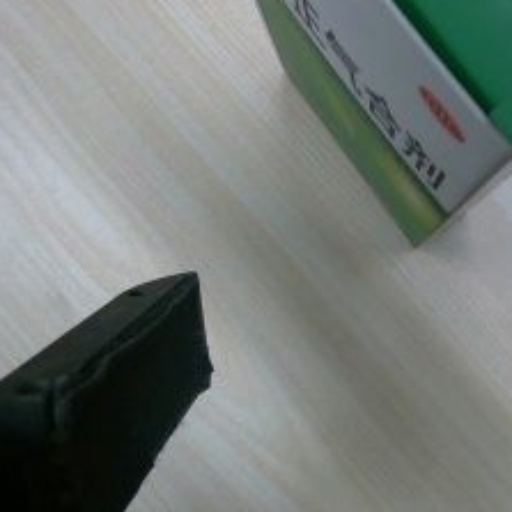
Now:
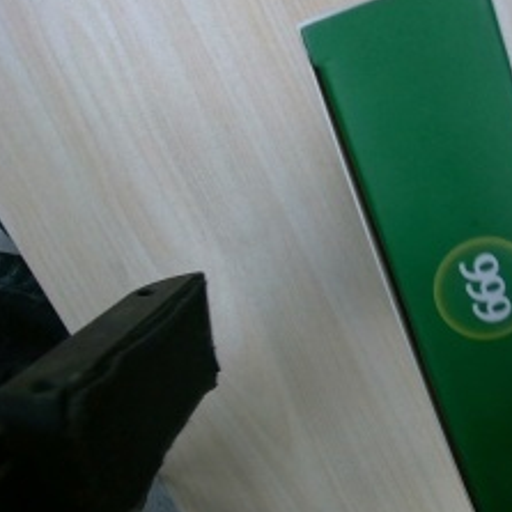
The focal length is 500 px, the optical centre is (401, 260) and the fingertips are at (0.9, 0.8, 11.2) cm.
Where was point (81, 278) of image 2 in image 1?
[16, 324]
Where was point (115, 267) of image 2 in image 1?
[55, 300]
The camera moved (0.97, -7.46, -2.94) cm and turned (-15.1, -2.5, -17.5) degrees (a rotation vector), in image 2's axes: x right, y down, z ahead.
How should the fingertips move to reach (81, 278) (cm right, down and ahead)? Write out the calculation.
Match in image 1: (16, 324)
Lens distortion: small
With the camera's turn undone = (16, 324) rotated by (15.1, 2.5, 17.5) degrees = (57, 77)
Disparity in y = 77 − 278 = -201 px
Pixels from centre = 77 − 260 = -183 px
Depth = (focal length × move down − pixels from centre × move ahead) / disparity = (500 × (-7.46) − (-183) × (-2.94)) / (-201) = (-3730 − 538.02) / (-201) = -4268.02 / (-201) = 21.2 cm
Right of the camera = (x − centre x) × depth / focal length = (81 − 401) × 21.2 / 500 = -13.6 cm
Down from the camera = (y − centre y) × depth / focal length = (278 − 260) × 21.2 / 500 = 0.8 cm
Offset = (right, down, depth) − fingertips = (-13.6, 0.8, 21.2) − (0.9, 0.8, 11.2) = (-14.5, 0.0, 10.0) cm
Between the fingers? no
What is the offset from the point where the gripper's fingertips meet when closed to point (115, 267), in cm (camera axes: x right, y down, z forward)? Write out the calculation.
Match in image 1: (55, 300)
Lens distortion: small
With the camera's turn undone = (55, 300) rotated by (15.1, 2.5, 17.5) degrees = (97, 65)
Disparity in y = 65 − 267 = -202 px
Pixels from centre = 65 − 260 = -195 px
Depth = (focal length × move down − pixels from centre × move ahead) / disparity = (500 × (-7.46) − (-195) × (-2.94)) / (-202) = (-3730 − 573.3) / (-202) = -4303.3 / (-202) = 21.3 cm
Right of the camera = (x − centre x) × depth / focal length = (115 − 401) × 21.3 / 500 = -12.2 cm
Down from the camera = (y − centre y) × depth / focal length = (267 − 260) × 21.3 / 500 = 0.3 cm
Offset = (right, down, depth) − fingertips = (-12.2, 0.3, 21.3) − (0.9, 0.8, 11.2) = (-13.1, -0.5, 10.1) cm
Between the fingers? no
